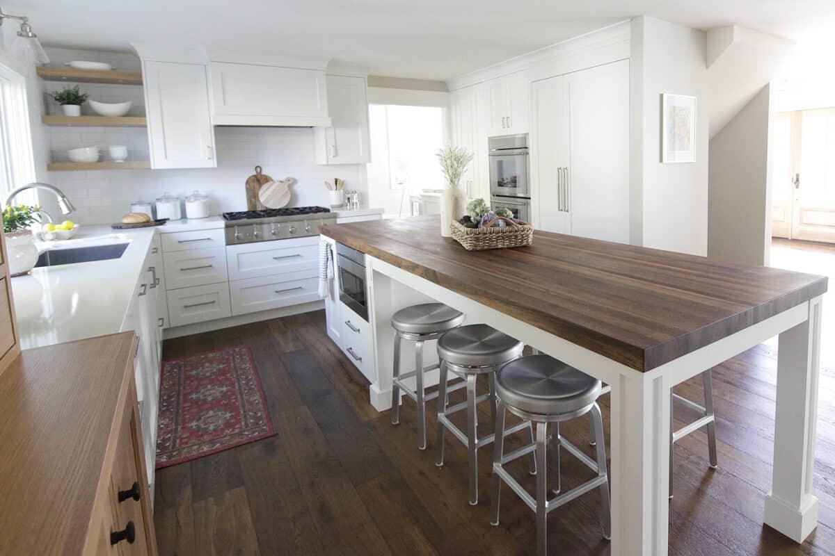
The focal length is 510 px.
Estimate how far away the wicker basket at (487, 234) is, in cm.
225.6
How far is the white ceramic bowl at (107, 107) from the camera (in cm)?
425.4
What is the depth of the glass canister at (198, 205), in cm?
471.5
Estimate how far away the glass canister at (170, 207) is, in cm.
462.9
